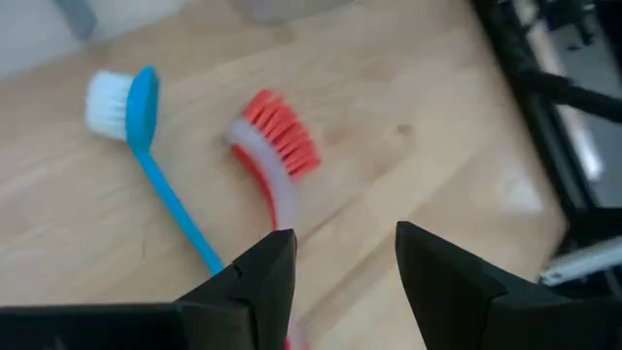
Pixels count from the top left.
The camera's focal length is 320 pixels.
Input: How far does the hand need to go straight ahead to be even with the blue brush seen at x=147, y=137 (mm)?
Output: 84
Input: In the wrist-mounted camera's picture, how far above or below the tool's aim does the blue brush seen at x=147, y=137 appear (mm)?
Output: up: 15
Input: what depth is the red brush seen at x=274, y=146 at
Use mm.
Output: 227
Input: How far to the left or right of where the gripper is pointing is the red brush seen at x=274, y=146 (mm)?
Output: left: 39
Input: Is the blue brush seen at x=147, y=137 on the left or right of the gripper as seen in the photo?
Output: left
